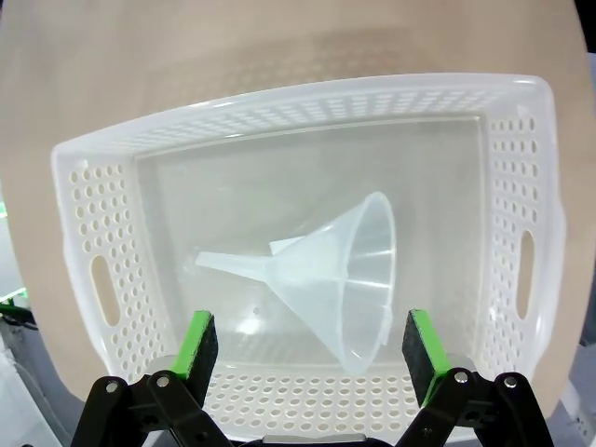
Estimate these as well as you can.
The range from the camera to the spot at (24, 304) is 19.1 inches.
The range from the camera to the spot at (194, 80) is 9.0 inches.
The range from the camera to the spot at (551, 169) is 5.3 inches.
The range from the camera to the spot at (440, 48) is 7.7 inches.
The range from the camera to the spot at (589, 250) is 8.2 inches.
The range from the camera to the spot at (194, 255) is 10.3 inches.
